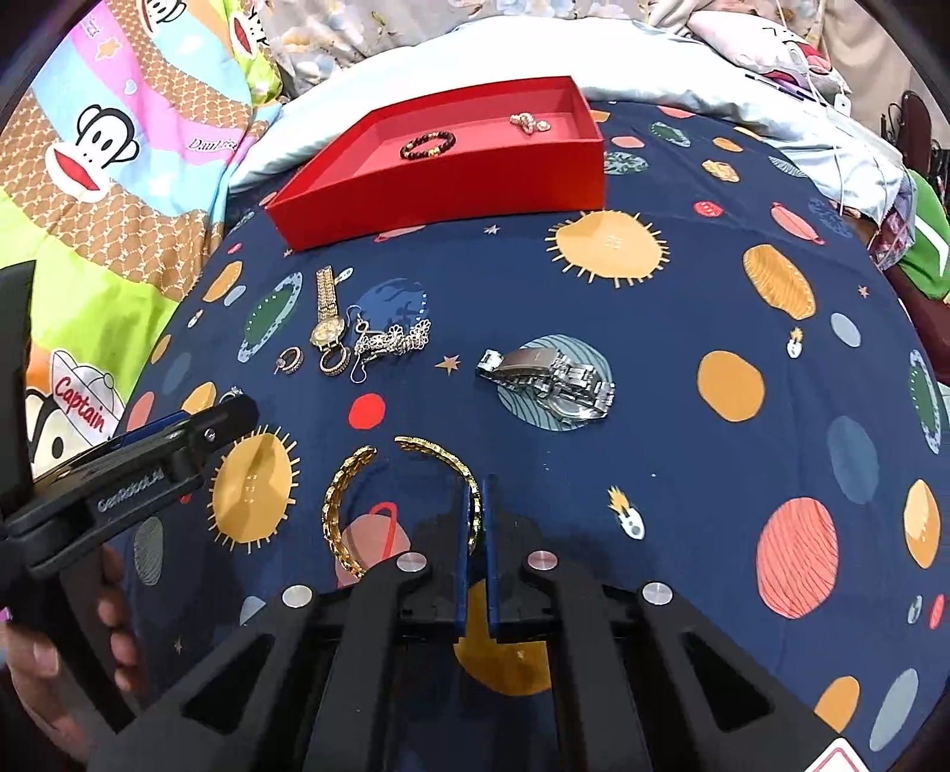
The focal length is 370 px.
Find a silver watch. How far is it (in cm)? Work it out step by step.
Location: (569, 389)
Edges: (507, 354), (607, 411)
Apparent span = sqrt((607 - 507)^2 + (411 - 354)^2) = 115 px
Actual span: about 4.7 cm
Depth = focal length * actual span / apparent span = 370 * 4.7 / 115 = 15.1 cm
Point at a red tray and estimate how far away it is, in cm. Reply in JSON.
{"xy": [357, 189], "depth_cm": 20.3}
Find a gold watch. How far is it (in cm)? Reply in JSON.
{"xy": [328, 333], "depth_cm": 19.6}
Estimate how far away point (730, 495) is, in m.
0.113
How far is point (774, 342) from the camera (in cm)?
13.6
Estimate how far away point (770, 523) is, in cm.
10.2
